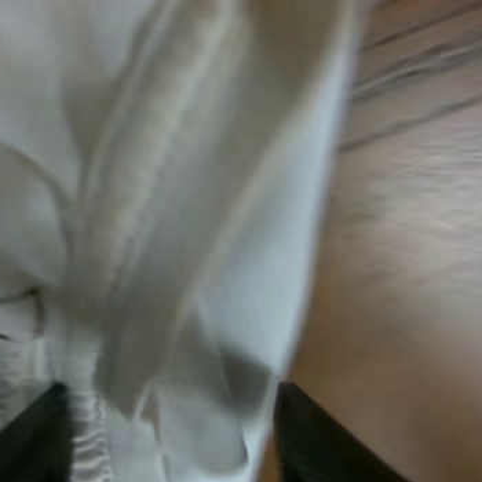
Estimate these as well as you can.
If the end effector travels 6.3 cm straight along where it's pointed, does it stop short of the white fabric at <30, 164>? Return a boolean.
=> false
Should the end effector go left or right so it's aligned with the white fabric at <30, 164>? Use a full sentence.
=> To center on the white fabric at <30, 164>, the arm must translate left.
